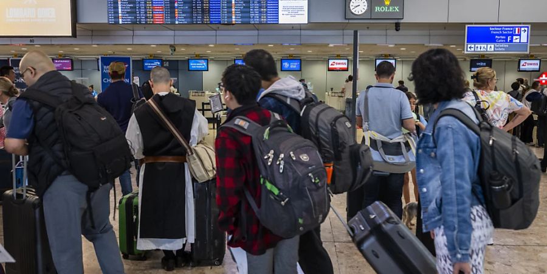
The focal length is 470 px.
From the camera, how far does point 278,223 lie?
1896mm

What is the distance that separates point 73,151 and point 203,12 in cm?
646

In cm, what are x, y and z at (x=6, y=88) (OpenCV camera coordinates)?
(-303, -55, 534)

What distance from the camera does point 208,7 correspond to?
28.2 feet

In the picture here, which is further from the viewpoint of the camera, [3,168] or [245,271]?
[3,168]

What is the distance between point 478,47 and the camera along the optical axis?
348 inches

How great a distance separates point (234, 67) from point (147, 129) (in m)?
1.42

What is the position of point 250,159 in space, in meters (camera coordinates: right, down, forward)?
(-0.10, 0.10, 2.01)

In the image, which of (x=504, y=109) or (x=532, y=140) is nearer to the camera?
(x=504, y=109)

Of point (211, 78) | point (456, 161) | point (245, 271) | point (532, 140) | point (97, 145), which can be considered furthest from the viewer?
point (211, 78)

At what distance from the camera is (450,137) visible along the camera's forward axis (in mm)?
1774

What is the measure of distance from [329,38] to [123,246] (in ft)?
27.8

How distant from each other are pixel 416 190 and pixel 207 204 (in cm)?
257

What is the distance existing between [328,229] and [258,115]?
287 centimetres

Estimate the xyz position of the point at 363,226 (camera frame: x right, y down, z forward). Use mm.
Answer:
(438, 438, 2299)

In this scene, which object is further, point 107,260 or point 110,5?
point 110,5

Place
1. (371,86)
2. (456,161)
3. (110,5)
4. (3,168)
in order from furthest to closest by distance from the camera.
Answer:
1. (110,5)
2. (3,168)
3. (371,86)
4. (456,161)

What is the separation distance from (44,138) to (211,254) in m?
1.61

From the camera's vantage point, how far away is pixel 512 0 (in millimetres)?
9008

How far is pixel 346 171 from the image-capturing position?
8.53 feet

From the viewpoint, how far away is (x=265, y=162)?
190 centimetres

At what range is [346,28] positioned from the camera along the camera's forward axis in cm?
1088

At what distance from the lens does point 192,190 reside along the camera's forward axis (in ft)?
11.7
